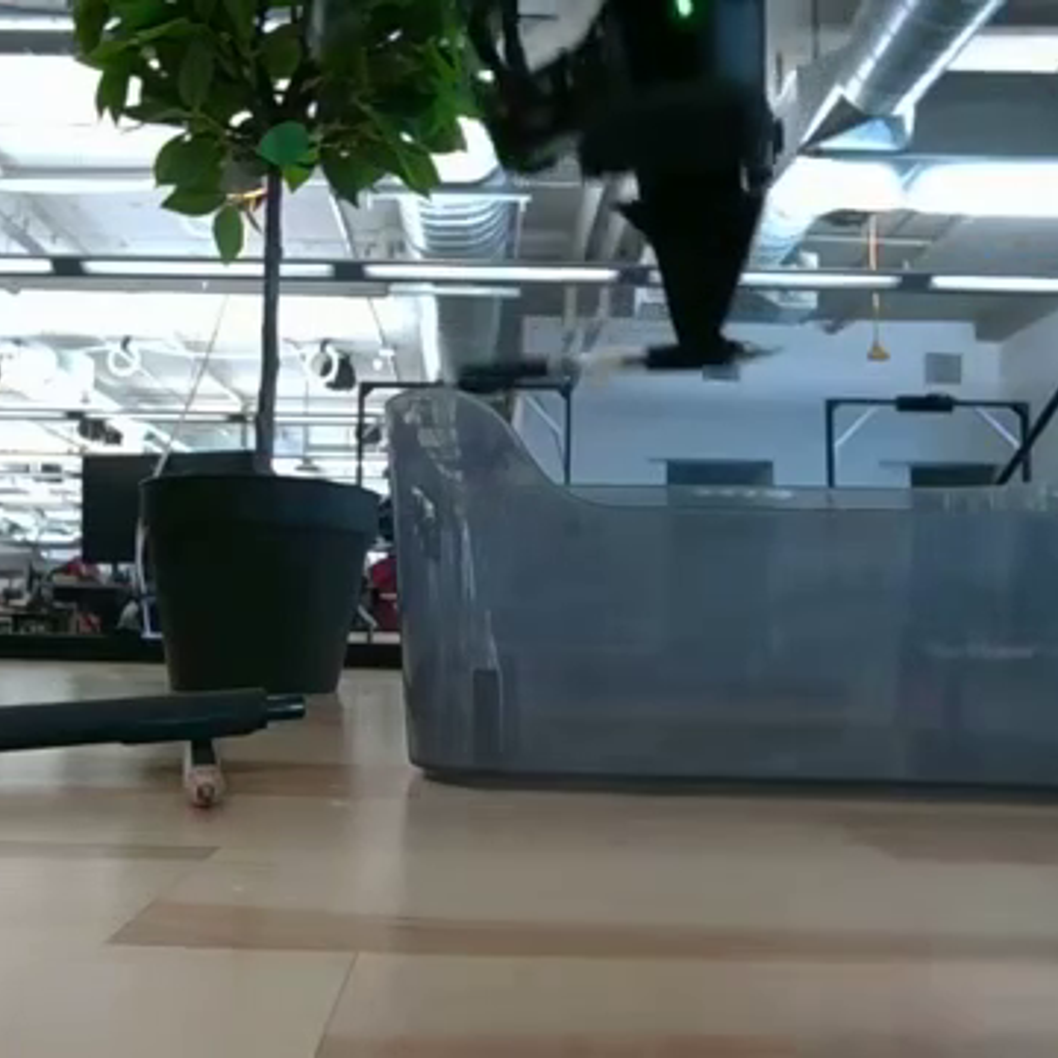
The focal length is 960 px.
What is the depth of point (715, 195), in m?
0.352
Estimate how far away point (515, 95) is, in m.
0.359
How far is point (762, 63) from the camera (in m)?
0.363
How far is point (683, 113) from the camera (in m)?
0.300
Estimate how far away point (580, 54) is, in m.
0.367
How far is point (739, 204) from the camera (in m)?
0.362
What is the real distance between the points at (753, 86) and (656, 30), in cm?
7.9
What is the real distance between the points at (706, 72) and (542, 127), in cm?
6.4
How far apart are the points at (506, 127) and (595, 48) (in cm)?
4.6
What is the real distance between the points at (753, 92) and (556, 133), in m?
0.100
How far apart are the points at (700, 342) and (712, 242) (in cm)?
4.0
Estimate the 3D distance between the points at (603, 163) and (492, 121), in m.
0.082
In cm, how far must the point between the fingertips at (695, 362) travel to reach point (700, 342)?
1.5
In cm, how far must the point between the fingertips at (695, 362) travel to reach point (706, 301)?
3.2
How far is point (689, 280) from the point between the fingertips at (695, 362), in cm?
4.0
